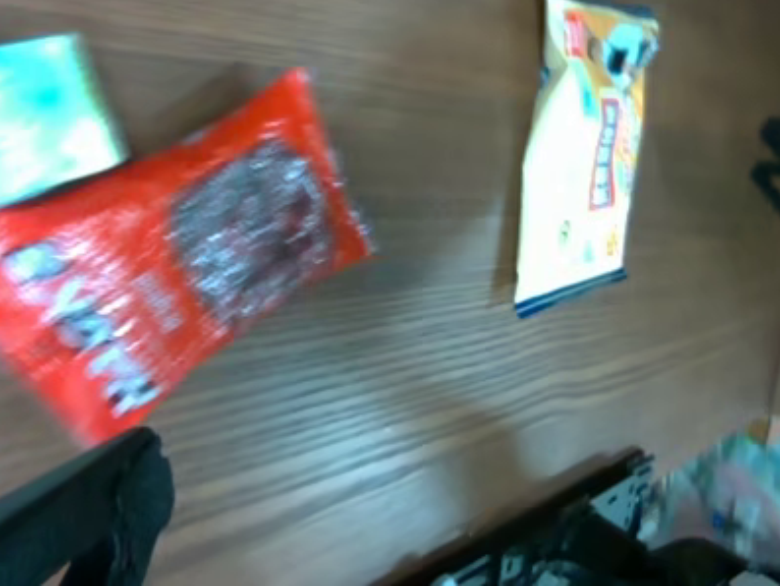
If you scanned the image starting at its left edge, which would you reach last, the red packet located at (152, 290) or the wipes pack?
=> the wipes pack
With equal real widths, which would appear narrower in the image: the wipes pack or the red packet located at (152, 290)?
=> the wipes pack
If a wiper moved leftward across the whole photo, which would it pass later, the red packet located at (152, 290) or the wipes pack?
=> the red packet
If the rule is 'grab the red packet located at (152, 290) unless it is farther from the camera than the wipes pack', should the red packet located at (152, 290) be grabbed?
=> yes
